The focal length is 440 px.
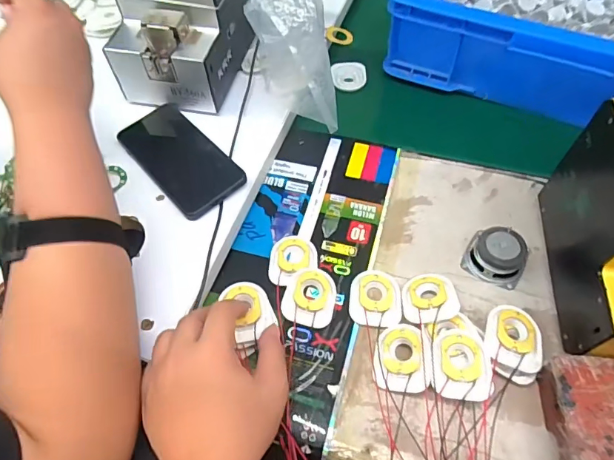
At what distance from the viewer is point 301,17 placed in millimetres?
428

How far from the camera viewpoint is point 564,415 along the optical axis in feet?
1.111

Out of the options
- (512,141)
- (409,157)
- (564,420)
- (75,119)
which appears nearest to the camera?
(564,420)

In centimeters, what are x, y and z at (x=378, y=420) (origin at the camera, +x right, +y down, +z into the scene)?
(6.0, 16.1, 37.5)

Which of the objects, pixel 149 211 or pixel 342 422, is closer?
pixel 342 422

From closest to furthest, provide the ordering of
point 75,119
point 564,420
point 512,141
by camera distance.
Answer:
1. point 564,420
2. point 75,119
3. point 512,141

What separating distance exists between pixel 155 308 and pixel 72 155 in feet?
0.503

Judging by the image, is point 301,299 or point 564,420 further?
point 301,299

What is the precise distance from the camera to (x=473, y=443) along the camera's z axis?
14.04 inches

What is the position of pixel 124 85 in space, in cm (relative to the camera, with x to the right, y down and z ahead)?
(-22.2, -17.6, 52.8)

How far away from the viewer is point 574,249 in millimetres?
410

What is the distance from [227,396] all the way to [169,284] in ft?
0.484

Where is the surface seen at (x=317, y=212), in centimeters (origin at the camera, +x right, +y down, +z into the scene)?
(1.1, -2.0, 49.5)

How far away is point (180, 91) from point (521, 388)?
0.470 meters

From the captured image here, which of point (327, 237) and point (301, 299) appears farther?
point (327, 237)

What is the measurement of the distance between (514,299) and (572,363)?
0.279 feet

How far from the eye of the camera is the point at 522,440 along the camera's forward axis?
0.362 m

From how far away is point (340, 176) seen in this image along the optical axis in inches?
20.36

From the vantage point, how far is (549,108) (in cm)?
56.6

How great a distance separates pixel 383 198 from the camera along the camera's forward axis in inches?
19.64

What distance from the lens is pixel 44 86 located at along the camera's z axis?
0.356 m

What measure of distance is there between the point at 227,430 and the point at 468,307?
253 mm

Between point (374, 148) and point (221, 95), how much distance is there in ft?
0.648
